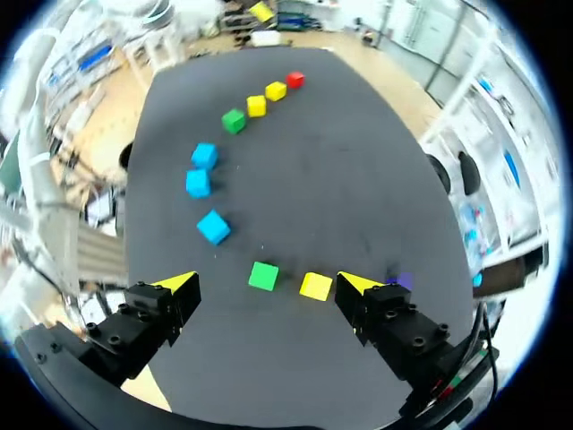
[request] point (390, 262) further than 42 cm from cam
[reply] No
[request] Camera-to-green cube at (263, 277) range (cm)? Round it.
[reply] 21 cm
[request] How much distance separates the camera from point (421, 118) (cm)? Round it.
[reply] 162 cm
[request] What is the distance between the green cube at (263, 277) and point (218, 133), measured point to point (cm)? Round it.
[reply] 27 cm
